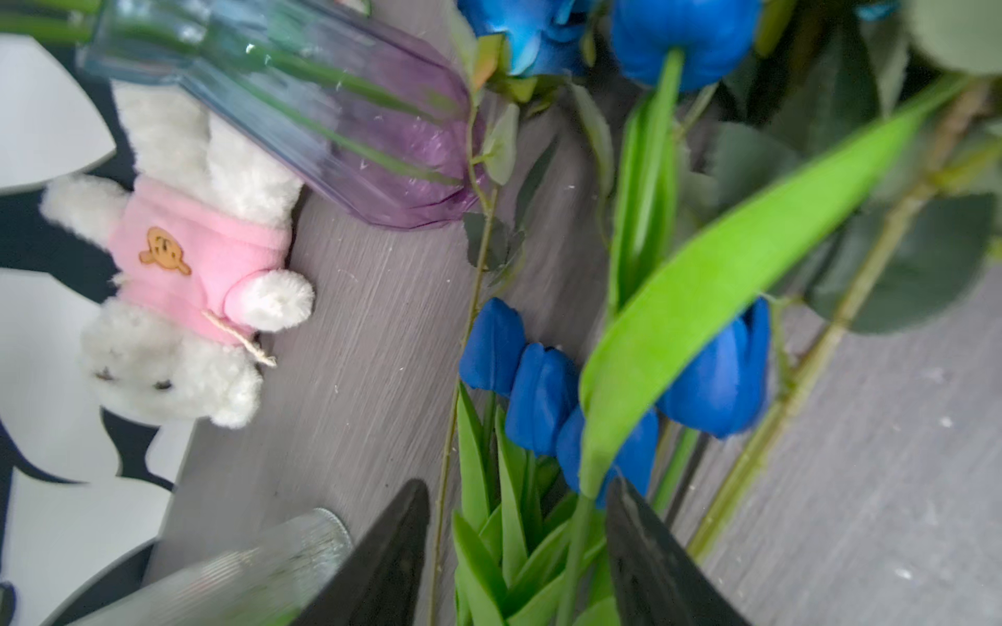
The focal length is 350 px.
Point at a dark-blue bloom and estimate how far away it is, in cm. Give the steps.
Position in the image: (488, 363)
Opposite edges: (481, 388), (506, 305)
Span in the image = √((506 - 481)² + (388 - 305)²) = 87 px
Physical span ≈ 3.8 cm
Distance = focal length · physical span / span in the image = 350 · 3.8 / 87 = 15.3 cm
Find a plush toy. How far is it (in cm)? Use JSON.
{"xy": [196, 236], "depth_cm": 26.5}
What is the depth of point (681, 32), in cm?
8.4
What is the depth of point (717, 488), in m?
0.132
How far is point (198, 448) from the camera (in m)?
0.399
